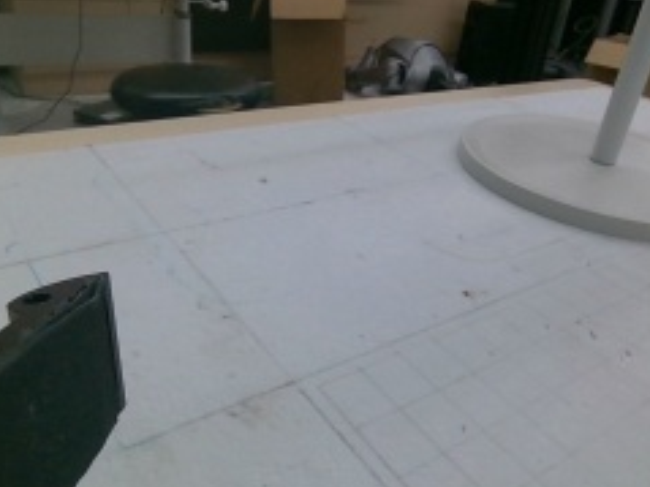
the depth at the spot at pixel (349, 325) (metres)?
Maybe 0.254 m.

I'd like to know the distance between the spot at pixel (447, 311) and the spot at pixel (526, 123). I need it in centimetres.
That's roughly 30.0 cm.

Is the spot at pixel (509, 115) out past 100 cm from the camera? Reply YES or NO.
NO

